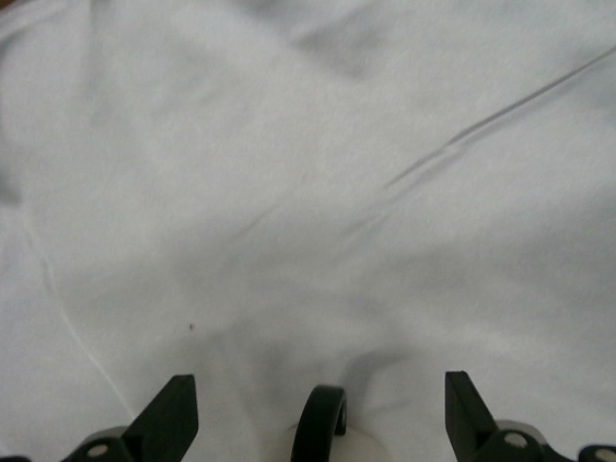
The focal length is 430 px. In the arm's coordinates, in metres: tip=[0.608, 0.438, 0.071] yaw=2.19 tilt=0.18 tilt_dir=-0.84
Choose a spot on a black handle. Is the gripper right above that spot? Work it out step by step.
Black handle: at (318, 430)
Going straight down, the gripper lands at: (352, 315)
Offset right in the picture ≈ -0.004 m
Offset up in the picture ≈ -0.027 m
Picture right, in the arm's axes = (cos(yaw), sin(yaw)) = (cos(2.19), sin(2.19)) = (-0.580, 0.814)
Picture up, in the arm's axes = (-sin(yaw), cos(yaw)) = (-0.814, -0.580)
Move = offset right * picture right + offset up * picture up = -0.004 * (-0.580, 0.814) + (-0.027) * (-0.814, -0.580) = (0.024, 0.012) m
Goal = tip + move = (0.608, 0.438) + (0.024, 0.012) = (0.632, 0.450) m
Distance to move = sqrt(0.024^2 + 0.012^2) = 0.027 m
Lined up (within 0.02 m)? 0.027 >= 0.02, so no
